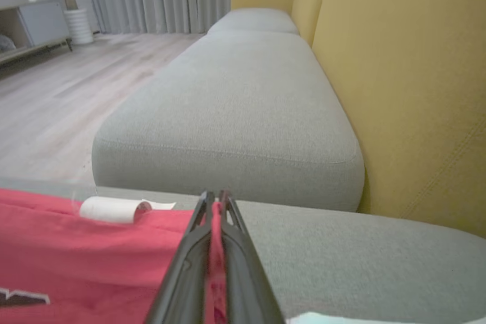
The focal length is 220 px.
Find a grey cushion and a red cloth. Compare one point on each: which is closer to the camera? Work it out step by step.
Grey cushion: pixel (234, 124), depth ≈ 42.4 cm
Red cloth: pixel (18, 253), depth ≈ 15.9 cm
Comparison: 15.9 < 42.4
Closer: red cloth
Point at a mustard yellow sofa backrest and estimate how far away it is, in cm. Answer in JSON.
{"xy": [408, 52], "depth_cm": 34.6}
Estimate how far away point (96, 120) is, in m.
1.185
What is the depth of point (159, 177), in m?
0.430
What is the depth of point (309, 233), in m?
0.235
